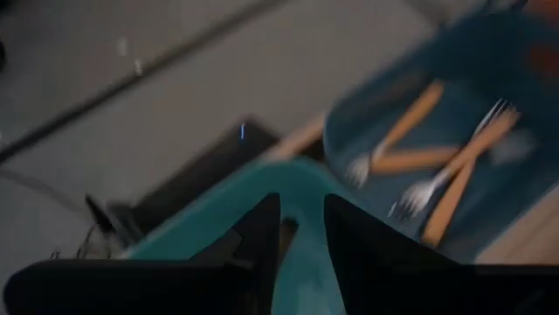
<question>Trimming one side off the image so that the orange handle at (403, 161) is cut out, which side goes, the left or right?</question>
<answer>Right</answer>
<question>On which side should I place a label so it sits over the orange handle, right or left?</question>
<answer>Right</answer>
